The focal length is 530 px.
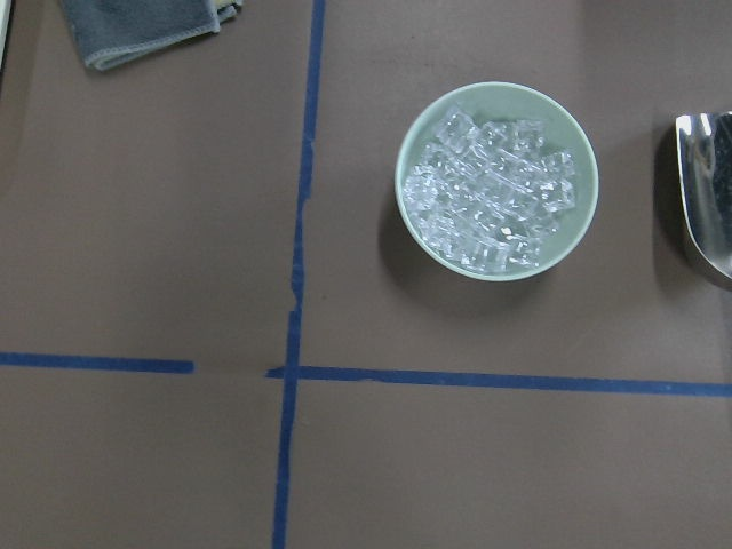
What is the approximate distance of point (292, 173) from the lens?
0.406 m

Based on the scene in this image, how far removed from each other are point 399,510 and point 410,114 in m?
0.298

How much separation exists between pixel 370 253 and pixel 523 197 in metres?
0.118

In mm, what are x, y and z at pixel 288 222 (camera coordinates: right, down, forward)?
(-60, -38, 403)

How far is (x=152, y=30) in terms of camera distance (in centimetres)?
40.4

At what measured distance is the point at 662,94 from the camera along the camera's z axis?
418mm

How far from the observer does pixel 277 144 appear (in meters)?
0.408

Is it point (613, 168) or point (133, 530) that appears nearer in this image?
point (133, 530)

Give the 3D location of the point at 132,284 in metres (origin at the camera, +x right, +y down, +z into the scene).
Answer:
(-0.176, 0.009, 0.397)

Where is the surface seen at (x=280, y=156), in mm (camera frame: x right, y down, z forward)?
(-67, -90, 407)

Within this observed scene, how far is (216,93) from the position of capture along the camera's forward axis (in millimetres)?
411

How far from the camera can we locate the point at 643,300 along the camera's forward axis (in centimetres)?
40.3

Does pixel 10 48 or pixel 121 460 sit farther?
pixel 10 48

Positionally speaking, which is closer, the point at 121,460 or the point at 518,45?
the point at 121,460

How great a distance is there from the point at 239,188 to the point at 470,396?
0.235m

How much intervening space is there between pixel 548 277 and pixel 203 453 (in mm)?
289

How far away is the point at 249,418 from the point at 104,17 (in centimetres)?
32.2

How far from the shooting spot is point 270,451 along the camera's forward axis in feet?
1.274

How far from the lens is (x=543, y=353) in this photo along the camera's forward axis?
39.8 cm

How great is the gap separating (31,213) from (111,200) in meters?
0.061

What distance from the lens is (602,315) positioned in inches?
15.80
